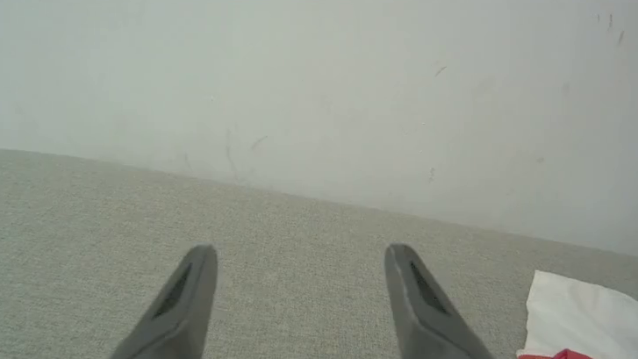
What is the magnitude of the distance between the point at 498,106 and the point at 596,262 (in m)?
0.207

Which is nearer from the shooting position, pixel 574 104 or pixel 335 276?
pixel 335 276

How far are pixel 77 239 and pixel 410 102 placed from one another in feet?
1.245

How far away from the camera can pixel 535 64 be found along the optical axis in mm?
491

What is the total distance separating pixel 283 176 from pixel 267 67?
0.145 m

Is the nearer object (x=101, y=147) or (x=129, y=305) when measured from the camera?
(x=129, y=305)

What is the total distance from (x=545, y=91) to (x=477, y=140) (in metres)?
0.092

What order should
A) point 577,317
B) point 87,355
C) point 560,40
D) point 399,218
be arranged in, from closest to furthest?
point 87,355 < point 577,317 < point 399,218 < point 560,40

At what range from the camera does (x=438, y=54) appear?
49.5cm

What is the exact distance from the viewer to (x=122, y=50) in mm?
522

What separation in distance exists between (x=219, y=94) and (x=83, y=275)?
1.044ft

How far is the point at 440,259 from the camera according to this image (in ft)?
1.142

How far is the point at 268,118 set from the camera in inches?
21.55

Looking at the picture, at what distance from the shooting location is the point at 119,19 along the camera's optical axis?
0.506 metres

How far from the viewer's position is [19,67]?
54.2 centimetres

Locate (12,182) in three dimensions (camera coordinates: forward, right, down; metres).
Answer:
(0.368, -0.264, 0.002)

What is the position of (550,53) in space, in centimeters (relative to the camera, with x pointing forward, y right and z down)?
(48.5, 25.7, -13.9)

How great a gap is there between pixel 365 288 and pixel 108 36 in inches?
17.04

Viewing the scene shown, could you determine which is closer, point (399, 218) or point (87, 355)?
point (87, 355)

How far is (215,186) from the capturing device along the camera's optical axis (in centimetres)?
41.8

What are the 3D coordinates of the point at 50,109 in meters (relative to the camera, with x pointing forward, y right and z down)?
(0.565, -0.351, -0.091)

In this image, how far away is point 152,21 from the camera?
50.4 cm

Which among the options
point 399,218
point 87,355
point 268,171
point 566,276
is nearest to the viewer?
point 87,355
